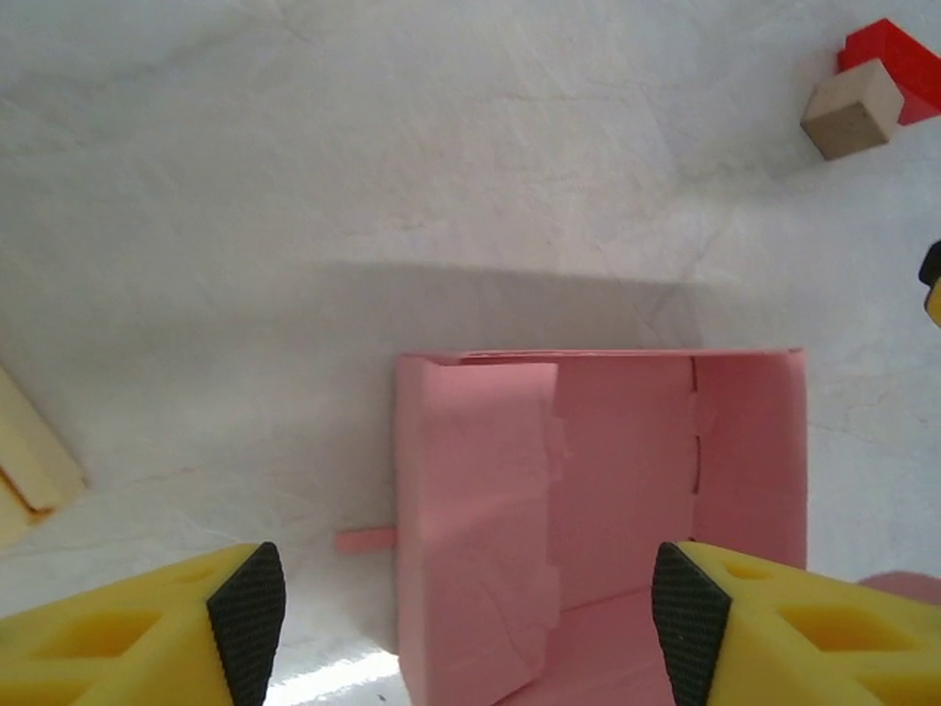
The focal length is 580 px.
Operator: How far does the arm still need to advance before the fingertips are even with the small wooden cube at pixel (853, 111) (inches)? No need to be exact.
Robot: 9 in
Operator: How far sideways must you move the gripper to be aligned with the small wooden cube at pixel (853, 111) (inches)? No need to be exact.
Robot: right 7 in
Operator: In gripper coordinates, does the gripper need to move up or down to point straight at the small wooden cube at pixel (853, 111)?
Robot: up
